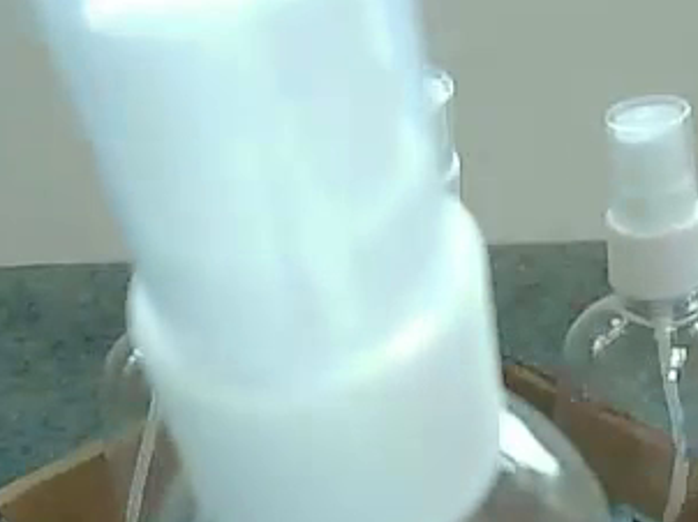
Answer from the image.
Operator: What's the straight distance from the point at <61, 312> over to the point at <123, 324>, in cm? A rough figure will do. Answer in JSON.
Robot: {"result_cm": 3}
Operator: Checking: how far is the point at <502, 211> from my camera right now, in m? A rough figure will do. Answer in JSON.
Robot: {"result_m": 0.48}
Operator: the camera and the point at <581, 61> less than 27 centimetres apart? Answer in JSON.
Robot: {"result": false}
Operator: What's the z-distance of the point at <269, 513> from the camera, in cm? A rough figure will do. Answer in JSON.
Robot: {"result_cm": 8}
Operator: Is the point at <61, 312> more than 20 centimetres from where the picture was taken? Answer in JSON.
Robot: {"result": true}
